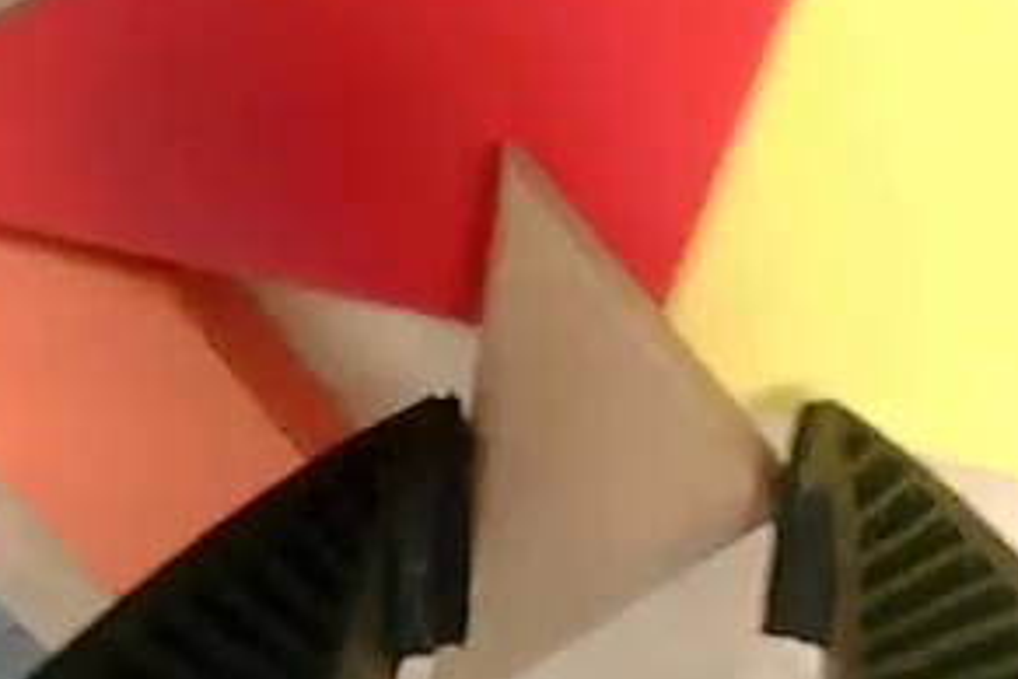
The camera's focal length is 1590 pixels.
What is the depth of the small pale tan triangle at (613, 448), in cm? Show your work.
Physical span ≈ 2.4 cm
Edge pixels: (477, 431), (772, 469)
Apparent span = √((772 - 477)² + (469 - 431)²) = 297 px
Depth = focal length · physical span / apparent span = 1590 · 2.4 / 297 = 12.8 cm
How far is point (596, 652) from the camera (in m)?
0.182
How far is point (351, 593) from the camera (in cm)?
10.4
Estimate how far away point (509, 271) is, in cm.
13.1
